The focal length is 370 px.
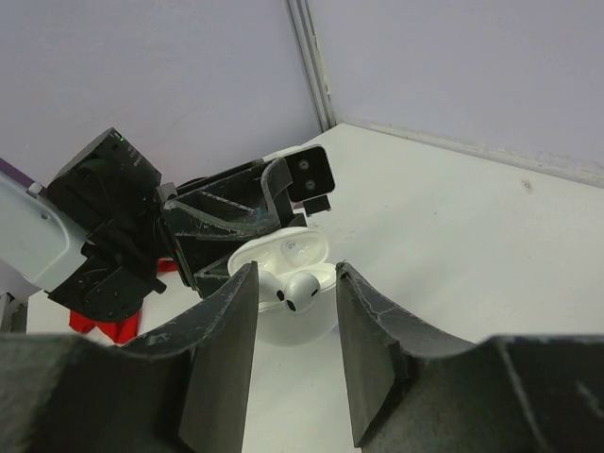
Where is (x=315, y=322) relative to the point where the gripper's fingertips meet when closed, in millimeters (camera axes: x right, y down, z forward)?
(8, 25, 15)

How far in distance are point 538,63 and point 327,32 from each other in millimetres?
414

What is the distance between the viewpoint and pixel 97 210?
0.275 m

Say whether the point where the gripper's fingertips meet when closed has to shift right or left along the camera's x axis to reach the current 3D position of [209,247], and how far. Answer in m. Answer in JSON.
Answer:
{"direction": "left", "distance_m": 0.054}

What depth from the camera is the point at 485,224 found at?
454 millimetres

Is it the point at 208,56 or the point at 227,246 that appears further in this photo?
the point at 208,56

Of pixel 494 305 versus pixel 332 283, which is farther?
pixel 494 305

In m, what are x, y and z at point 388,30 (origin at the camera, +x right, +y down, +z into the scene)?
(0.140, -0.320, 0.593)

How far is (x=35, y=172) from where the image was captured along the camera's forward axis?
0.609 metres

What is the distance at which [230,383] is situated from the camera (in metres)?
0.087

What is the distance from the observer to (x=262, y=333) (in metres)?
0.160

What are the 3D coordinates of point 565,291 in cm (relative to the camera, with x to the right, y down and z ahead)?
(25.3, 6.1, 35.0)

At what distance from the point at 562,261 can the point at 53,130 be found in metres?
0.741

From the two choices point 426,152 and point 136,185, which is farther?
point 426,152

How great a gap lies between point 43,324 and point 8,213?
377 millimetres

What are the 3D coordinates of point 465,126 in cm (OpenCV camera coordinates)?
(25.5, -15.7, 56.9)

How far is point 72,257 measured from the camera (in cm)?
28.3

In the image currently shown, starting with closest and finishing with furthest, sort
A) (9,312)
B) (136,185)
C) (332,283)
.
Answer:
1. (332,283)
2. (136,185)
3. (9,312)

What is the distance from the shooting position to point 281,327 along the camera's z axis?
161 millimetres

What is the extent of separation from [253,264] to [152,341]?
7.0 cm

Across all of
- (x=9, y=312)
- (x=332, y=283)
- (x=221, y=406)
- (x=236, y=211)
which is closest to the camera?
(x=221, y=406)

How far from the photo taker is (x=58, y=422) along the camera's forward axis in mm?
31

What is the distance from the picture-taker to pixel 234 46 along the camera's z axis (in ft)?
2.303

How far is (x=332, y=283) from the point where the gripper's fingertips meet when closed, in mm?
19

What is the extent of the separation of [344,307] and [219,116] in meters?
0.693

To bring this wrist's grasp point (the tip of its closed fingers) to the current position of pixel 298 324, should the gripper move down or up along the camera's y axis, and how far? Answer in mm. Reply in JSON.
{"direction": "down", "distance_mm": 26}

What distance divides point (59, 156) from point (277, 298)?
630 millimetres
